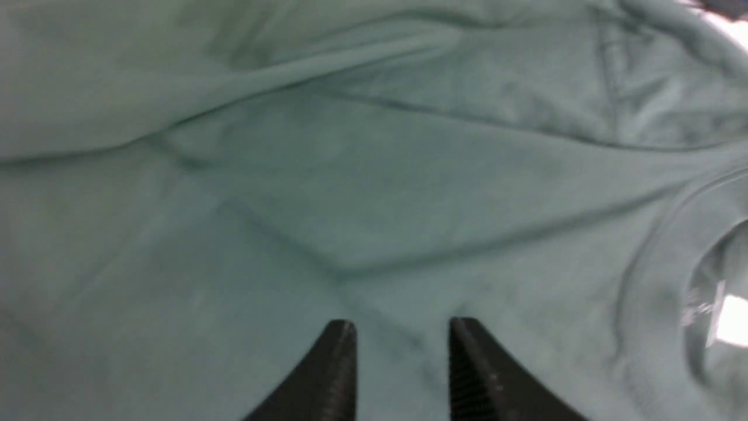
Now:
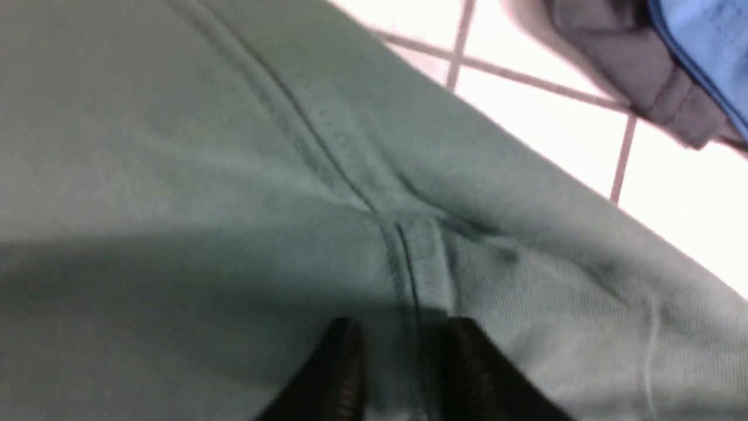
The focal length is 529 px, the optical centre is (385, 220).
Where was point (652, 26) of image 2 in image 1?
out of view
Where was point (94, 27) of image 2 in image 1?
out of view
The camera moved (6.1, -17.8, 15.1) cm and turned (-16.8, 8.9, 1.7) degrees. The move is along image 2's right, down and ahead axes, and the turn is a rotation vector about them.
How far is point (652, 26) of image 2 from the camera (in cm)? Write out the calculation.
Match in image 1: out of view, so can't triangulate
Depth by eye ≈ 13.1 cm
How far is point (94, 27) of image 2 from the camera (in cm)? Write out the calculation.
Match in image 1: out of view, so can't triangulate
Depth by eye ≈ 11.6 cm
